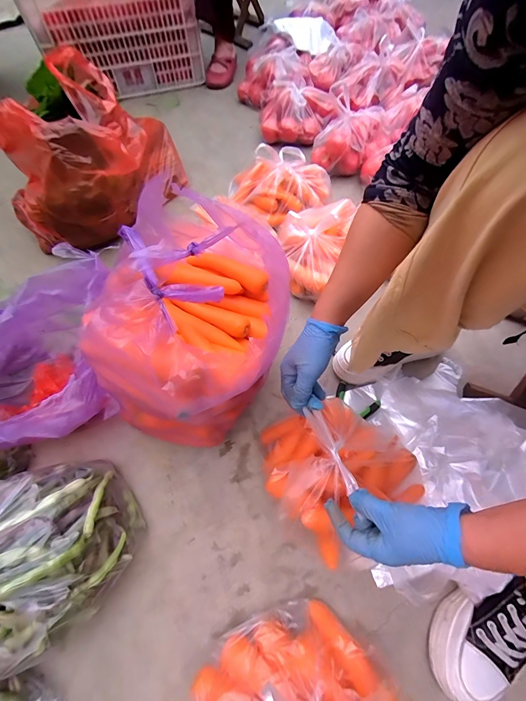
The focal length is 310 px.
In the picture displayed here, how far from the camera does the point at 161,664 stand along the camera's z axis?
1.484 feet

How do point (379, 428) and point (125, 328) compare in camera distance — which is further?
point (379, 428)

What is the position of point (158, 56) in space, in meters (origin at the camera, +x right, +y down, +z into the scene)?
(-0.322, -0.918, 0.937)

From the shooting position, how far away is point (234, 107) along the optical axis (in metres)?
1.015

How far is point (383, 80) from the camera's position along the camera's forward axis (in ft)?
3.013

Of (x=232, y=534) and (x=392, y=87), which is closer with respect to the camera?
(x=232, y=534)

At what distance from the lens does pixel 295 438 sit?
1.655 ft

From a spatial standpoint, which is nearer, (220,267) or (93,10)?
(220,267)

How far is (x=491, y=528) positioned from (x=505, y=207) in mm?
274

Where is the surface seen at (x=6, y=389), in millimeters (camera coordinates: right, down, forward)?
(-454, 66, 574)

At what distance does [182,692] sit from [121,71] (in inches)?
56.89

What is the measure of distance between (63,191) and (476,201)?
72.0 cm

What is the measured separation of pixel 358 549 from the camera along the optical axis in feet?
1.114

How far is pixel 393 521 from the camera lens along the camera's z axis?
0.319 metres

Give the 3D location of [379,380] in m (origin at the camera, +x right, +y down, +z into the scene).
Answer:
(0.233, 0.058, 0.610)

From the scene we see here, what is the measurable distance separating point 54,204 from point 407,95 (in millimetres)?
1004

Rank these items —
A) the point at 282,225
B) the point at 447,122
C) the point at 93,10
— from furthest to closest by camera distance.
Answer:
the point at 93,10 → the point at 282,225 → the point at 447,122

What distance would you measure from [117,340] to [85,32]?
1.074 m

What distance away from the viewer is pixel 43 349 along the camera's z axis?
0.625 metres

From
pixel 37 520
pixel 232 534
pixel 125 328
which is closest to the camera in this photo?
pixel 125 328

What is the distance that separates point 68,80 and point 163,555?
0.896 metres

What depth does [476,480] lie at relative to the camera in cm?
50.4

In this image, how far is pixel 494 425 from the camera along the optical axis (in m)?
0.531
